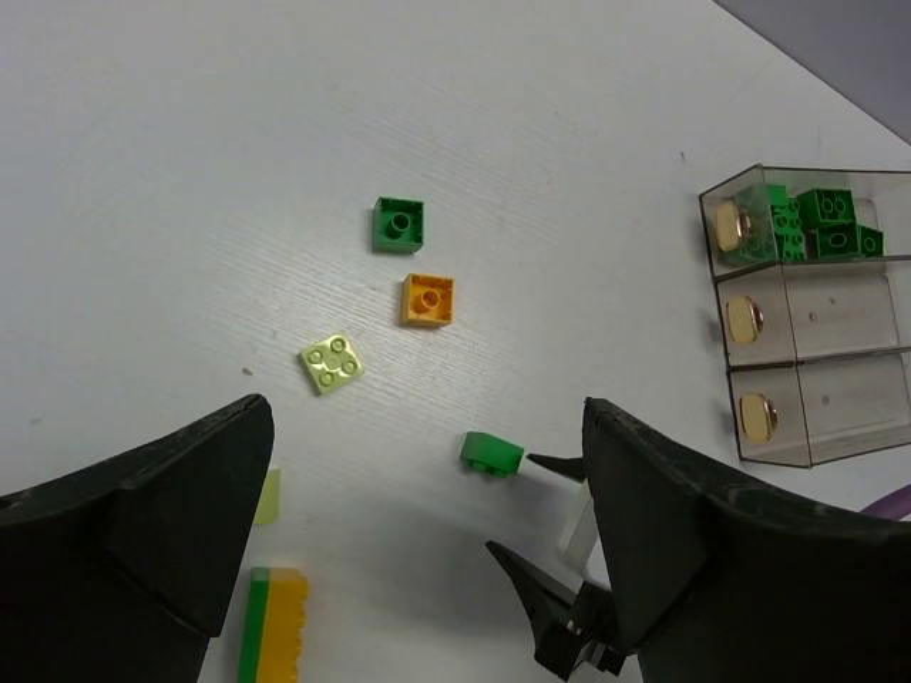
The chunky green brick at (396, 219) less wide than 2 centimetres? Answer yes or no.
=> No
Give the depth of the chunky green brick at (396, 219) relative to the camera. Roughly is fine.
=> 39 centimetres
